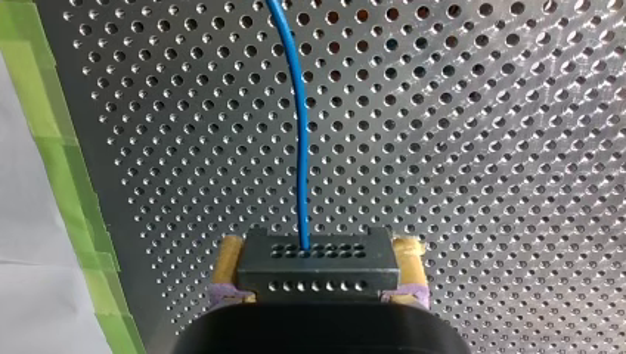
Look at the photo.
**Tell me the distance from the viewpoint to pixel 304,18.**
311mm

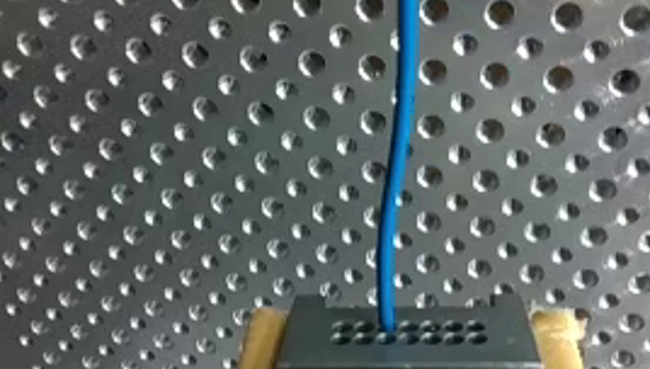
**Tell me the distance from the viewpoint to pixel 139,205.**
298mm

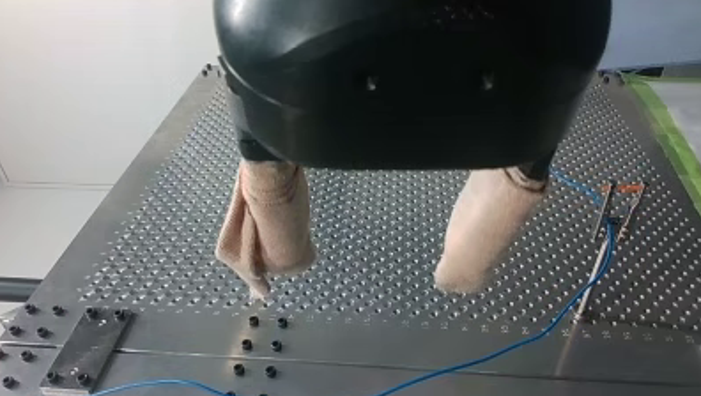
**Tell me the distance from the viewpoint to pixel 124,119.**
1717mm

